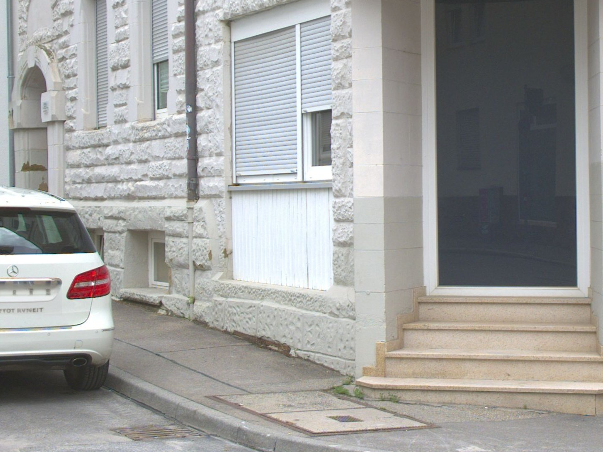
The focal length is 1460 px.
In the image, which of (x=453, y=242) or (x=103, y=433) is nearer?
(x=103, y=433)

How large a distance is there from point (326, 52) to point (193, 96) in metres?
2.93

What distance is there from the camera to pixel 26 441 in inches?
365

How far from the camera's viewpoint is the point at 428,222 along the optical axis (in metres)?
10.9

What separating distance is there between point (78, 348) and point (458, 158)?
3146 mm

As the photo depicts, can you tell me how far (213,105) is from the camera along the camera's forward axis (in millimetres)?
14130

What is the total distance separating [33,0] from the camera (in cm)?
2054

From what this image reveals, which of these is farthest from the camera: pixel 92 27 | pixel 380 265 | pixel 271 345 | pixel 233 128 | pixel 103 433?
pixel 92 27

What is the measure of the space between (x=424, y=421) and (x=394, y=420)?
0.68 feet

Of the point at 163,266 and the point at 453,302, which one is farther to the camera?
the point at 163,266

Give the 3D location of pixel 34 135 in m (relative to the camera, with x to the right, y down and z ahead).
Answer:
(-3.73, -1.26, 20.30)

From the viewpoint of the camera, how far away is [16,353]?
1024 centimetres

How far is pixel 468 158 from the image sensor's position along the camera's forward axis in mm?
10961

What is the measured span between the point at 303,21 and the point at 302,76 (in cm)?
45

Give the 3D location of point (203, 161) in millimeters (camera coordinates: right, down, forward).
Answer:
(-956, -627, 14203)

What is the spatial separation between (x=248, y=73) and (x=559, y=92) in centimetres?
374

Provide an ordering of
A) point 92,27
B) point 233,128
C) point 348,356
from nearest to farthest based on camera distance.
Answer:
1. point 348,356
2. point 233,128
3. point 92,27

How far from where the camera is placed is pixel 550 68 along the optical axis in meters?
10.8

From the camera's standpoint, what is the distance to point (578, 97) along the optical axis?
1065 centimetres

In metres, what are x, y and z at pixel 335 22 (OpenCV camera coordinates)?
(0.28, -1.65, 11.88)

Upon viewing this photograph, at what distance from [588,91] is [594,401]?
2.31m

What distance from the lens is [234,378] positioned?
11.4 m

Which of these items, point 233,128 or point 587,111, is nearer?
point 587,111
